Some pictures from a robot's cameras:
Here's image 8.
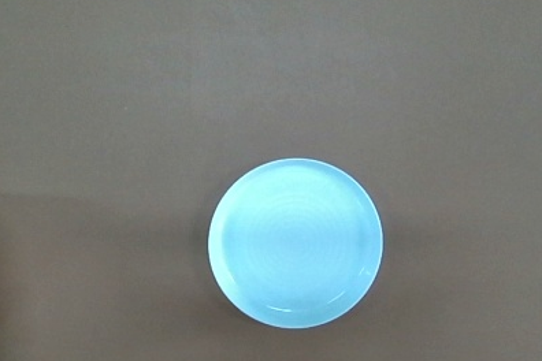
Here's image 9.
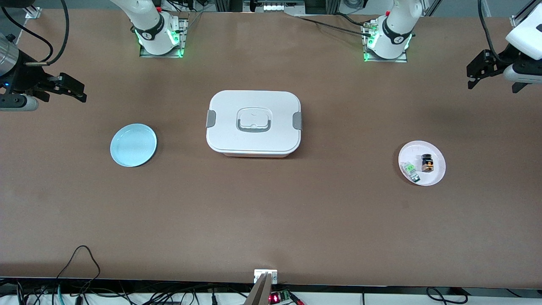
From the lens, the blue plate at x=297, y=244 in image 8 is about 23 inches away.
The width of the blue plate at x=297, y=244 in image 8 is 7 inches.
